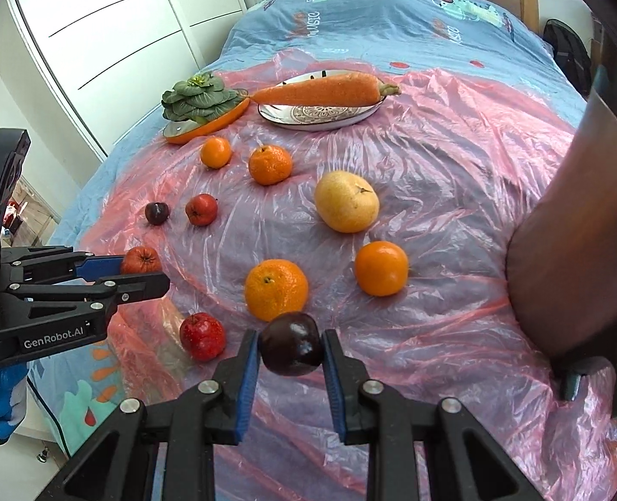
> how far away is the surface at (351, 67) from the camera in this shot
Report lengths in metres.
0.388 m
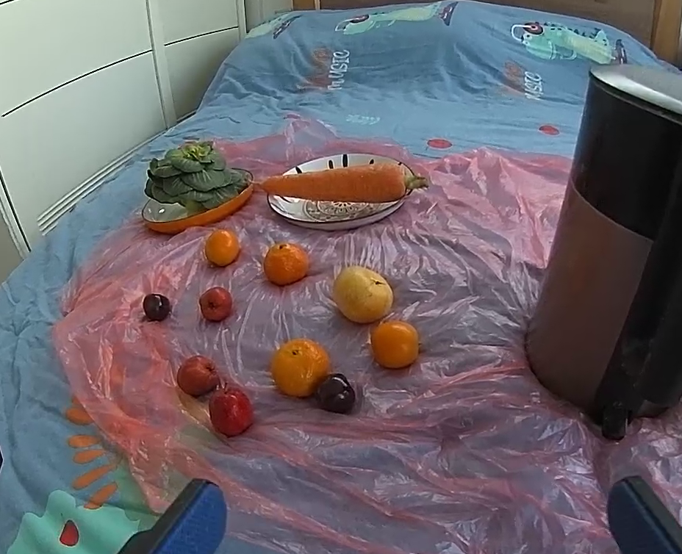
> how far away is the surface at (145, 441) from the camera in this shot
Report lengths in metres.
0.315 m
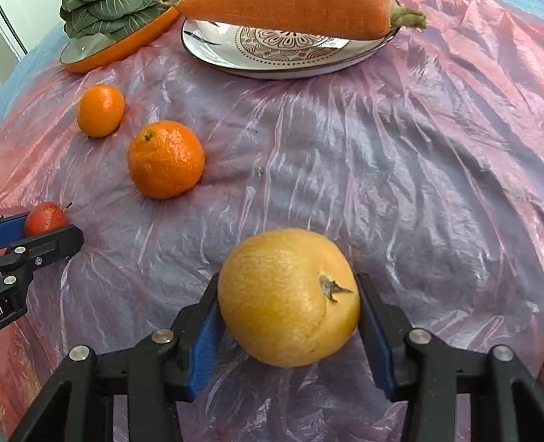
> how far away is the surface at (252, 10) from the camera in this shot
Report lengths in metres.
0.184 m
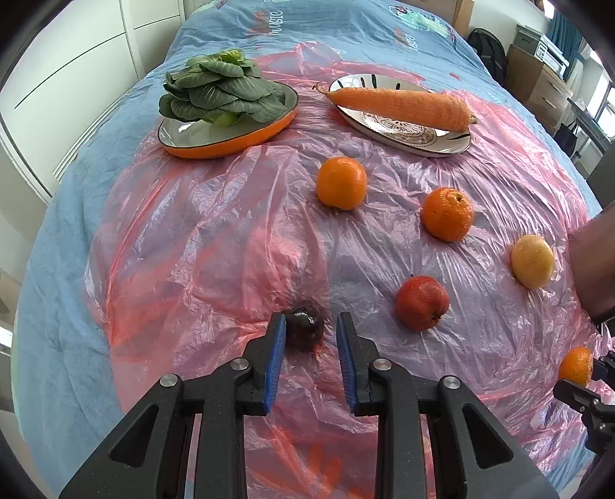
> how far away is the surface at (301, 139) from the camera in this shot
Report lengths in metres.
0.212 m
